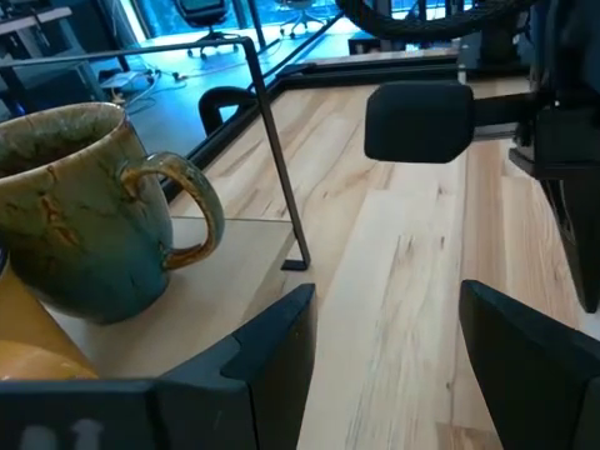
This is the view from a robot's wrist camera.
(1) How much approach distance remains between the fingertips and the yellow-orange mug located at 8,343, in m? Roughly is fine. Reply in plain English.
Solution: Along where the gripper points, the separation between its tips and the yellow-orange mug located at 8,343 is 0.02 m.
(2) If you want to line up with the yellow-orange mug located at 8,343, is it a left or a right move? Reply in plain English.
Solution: To bring the tool in line with the yellow-orange mug located at 8,343, nudge it left.
